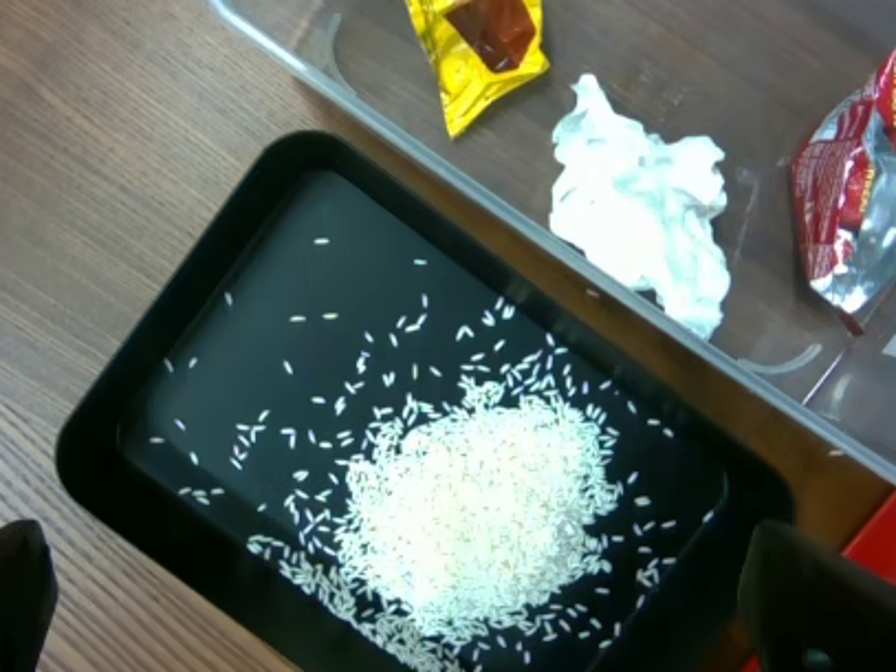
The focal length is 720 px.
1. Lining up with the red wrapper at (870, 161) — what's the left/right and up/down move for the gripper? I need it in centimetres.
Right by 18.3 cm / up by 0.1 cm.
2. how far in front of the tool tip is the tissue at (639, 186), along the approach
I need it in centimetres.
21.7 cm.
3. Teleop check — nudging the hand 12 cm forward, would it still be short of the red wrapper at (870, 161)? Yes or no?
Yes.
